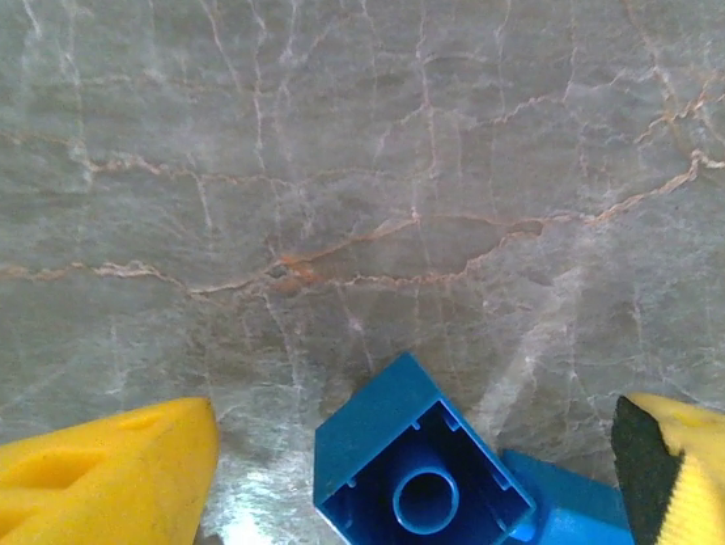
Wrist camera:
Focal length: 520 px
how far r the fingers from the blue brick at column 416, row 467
Around 13 mm, I'd say.
